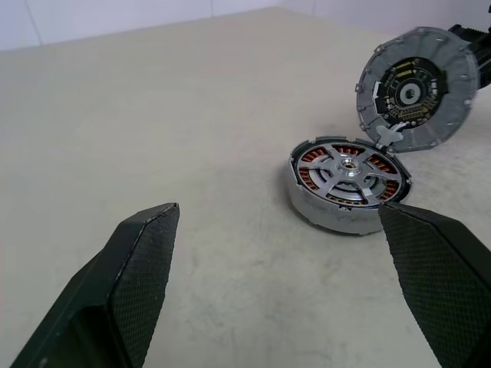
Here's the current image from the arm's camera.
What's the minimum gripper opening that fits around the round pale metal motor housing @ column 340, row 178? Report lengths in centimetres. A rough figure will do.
8 centimetres
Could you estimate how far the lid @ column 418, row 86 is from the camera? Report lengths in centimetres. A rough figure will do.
22 centimetres
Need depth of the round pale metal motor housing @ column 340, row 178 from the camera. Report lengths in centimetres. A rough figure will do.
21 centimetres
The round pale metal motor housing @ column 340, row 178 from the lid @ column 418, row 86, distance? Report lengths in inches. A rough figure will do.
4 inches
